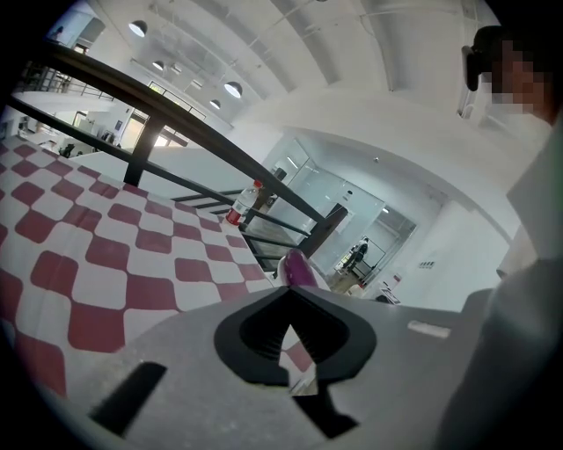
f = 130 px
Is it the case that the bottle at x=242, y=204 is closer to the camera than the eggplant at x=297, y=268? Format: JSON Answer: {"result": false}
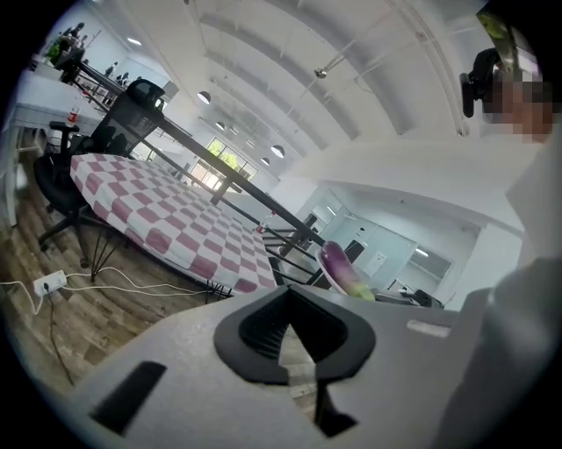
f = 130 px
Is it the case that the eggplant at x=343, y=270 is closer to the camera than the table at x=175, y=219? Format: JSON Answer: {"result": true}
